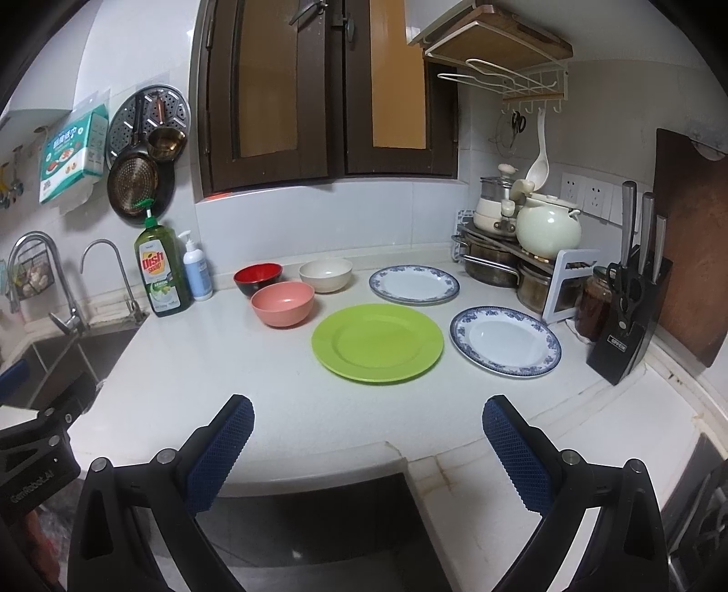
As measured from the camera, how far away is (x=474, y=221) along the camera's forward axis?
69.4 centimetres

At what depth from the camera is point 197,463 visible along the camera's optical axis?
2.42 inches

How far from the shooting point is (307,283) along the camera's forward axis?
24.82 inches

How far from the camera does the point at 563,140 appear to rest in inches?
18.62

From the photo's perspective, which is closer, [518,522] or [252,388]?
[518,522]

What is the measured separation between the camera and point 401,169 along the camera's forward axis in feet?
2.410

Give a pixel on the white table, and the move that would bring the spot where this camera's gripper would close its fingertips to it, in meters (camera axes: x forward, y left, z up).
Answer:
(282,400), offset (0.237, 0.120, -0.087)

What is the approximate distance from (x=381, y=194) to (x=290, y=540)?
758mm

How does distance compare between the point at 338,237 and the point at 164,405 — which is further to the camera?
the point at 338,237

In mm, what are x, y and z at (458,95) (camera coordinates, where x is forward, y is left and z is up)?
(638, -280, 664)

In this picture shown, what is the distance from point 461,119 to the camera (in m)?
0.668

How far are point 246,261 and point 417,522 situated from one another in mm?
693

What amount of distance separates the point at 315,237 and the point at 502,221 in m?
0.479

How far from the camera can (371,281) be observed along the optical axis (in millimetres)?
682

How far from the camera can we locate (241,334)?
50.8cm

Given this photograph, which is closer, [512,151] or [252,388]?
[252,388]

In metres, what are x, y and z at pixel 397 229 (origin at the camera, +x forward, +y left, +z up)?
(0.758, -0.084, 0.231)

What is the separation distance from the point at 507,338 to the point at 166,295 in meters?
0.759
